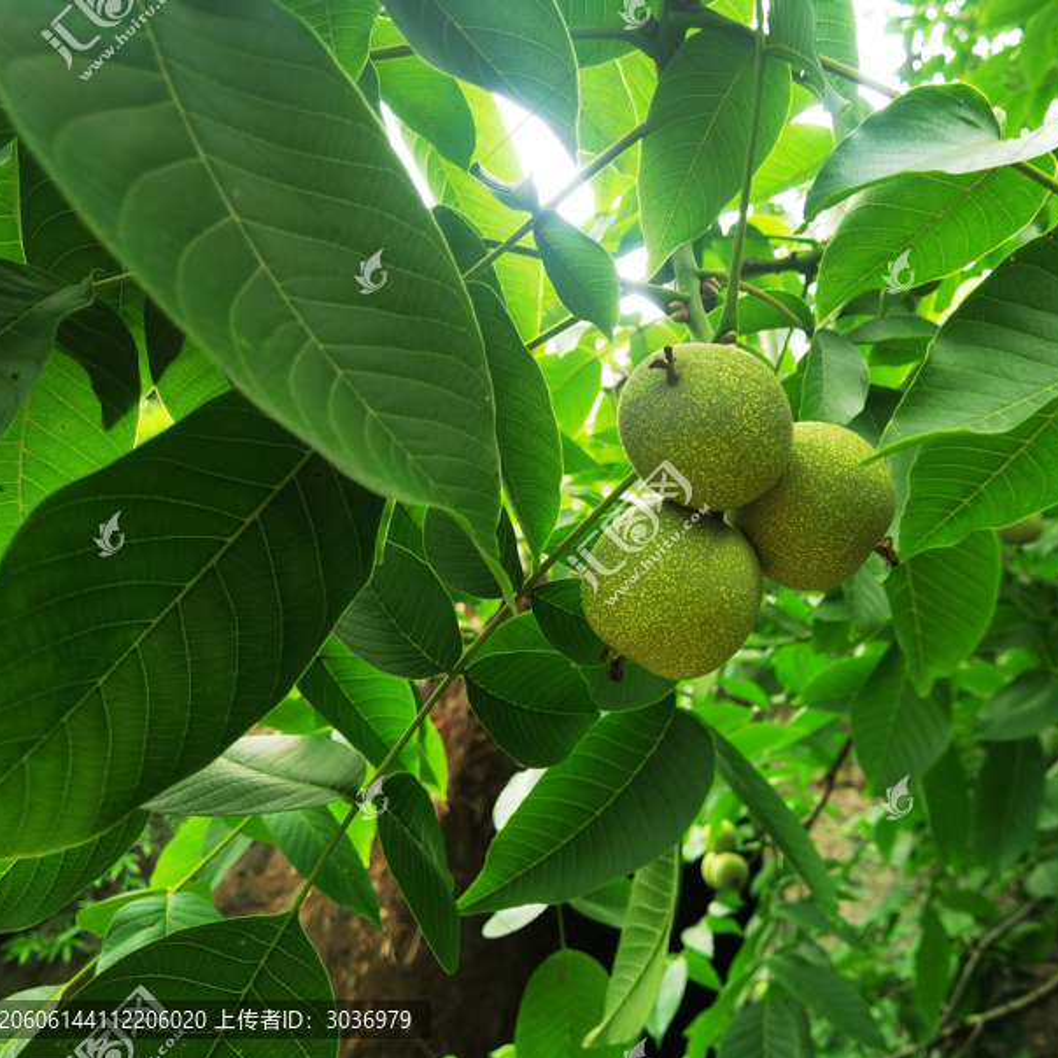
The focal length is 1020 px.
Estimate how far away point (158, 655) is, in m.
0.186
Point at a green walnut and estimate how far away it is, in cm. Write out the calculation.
Location: (671, 589)
Edge pixels: (584, 554), (752, 622)
Span in the image = √((752 − 584)² + (622 − 554)²) = 181 px
Actual span ≈ 4.4 cm
Depth = focal length × actual span ÷ span in the image = 1020 × 4.4 ÷ 181 = 24.8 cm
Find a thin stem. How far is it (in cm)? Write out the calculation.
Location: (563, 195)
Edge pixels: (463, 279), (647, 123)
Span in the image = √((647 − 463)² + (279 − 123)²) = 241 px
Actual span ≈ 6.7 cm
Depth = focal length × actual span ÷ span in the image = 1020 × 6.7 ÷ 241 = 28.4 cm
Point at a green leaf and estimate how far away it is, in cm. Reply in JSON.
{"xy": [132, 622], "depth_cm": 18.3}
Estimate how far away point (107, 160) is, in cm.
14.3
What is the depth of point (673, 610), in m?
0.241
